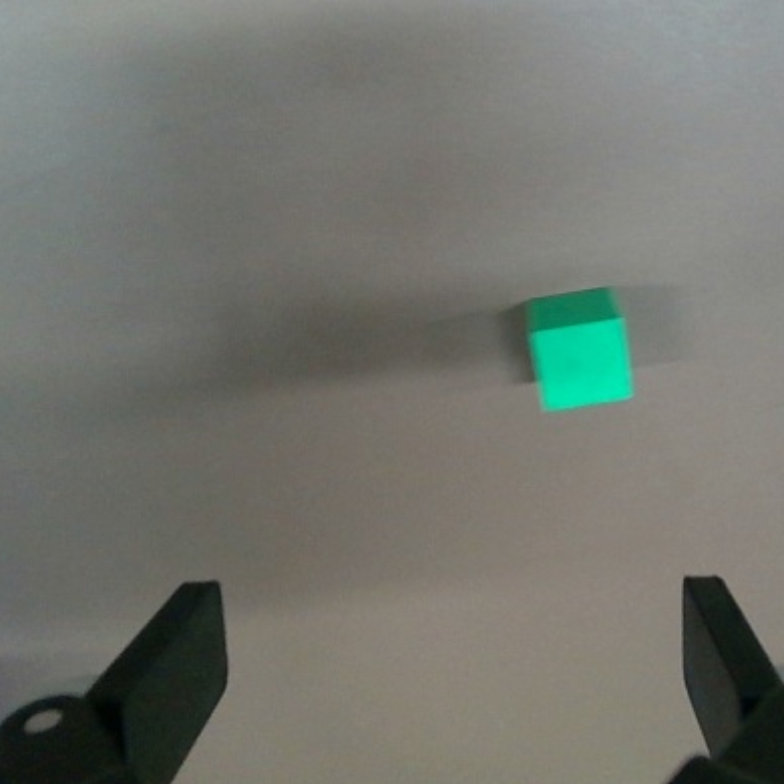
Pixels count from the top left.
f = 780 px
I need to point straight at the green cube located at <575, 350>. How much left/right, how much up/down?
[a] right by 1.6 in, then down by 1.0 in
[b] left by 1.6 in, then up by 1.0 in
[c] right by 1.6 in, then up by 1.0 in
[d] left by 1.6 in, then down by 1.0 in
Answer: c
How far forward is the green cube located at <575, 350>, measured from the fingertips along where the gripper points?
[a] 3.4 in
[b] 5.7 in
[c] 9.7 in
Answer: b
